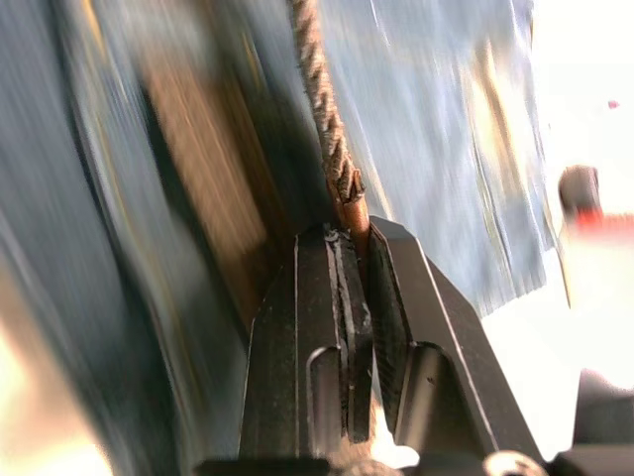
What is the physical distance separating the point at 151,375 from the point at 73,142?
0.047m

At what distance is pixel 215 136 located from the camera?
0.299ft

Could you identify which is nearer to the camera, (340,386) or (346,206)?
(340,386)

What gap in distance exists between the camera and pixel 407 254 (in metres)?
0.073

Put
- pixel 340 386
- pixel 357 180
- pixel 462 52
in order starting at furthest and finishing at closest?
pixel 462 52 → pixel 357 180 → pixel 340 386

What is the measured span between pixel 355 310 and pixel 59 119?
0.064 meters

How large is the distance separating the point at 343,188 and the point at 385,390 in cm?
4.1

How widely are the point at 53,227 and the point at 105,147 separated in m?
0.018

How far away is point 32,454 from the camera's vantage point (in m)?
0.069

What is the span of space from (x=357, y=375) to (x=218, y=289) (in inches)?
1.42

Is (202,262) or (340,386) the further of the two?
(202,262)

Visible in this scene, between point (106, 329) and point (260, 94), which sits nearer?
point (106, 329)

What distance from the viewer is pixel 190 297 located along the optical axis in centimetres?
8.1

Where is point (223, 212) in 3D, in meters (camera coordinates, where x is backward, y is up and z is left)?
(-0.089, 0.005, 0.021)

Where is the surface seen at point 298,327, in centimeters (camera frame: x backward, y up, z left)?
(-6.1, -1.5, 0.3)

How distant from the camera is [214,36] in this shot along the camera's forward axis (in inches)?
3.70

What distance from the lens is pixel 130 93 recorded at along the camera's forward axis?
0.078 m

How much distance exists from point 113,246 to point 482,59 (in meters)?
0.287

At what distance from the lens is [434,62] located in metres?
0.216

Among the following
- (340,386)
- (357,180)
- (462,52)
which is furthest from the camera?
(462,52)

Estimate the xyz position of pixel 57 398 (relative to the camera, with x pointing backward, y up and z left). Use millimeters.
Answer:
(-70, -30, 47)

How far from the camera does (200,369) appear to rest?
0.081m

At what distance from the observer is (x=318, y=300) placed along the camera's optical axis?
0.064 metres
